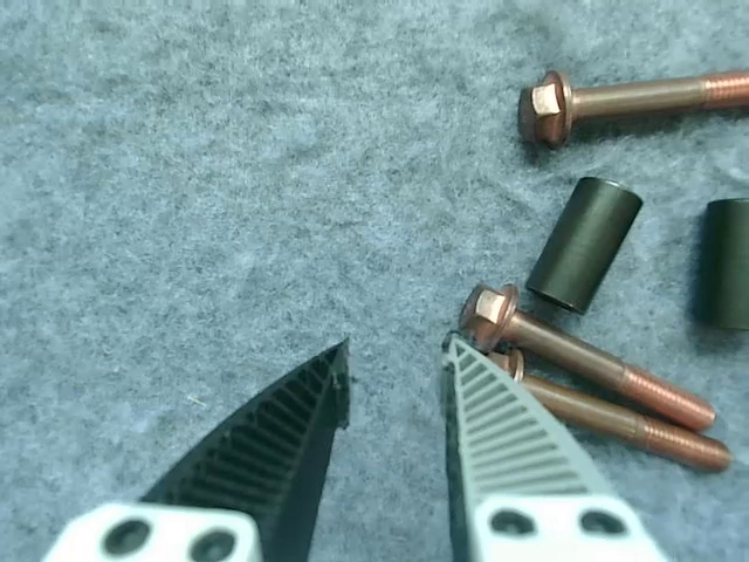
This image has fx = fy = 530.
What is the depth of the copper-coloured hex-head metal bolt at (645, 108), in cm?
14.5
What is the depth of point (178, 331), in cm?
16.0
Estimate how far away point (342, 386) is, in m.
0.122
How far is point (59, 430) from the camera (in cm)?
16.3
